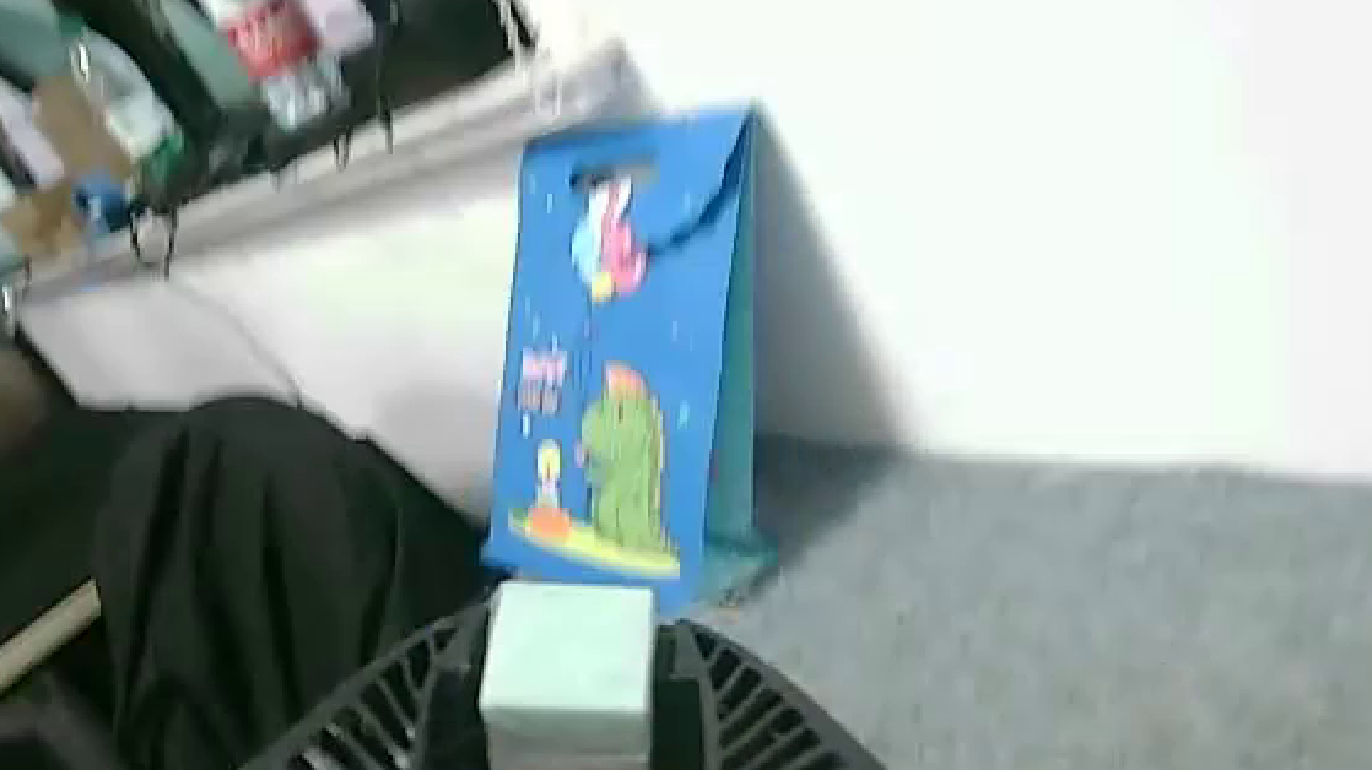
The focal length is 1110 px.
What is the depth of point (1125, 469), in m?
0.49
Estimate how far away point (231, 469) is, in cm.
87.5
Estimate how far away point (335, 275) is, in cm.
98.7
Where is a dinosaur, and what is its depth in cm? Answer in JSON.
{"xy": [624, 469], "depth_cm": 62.2}
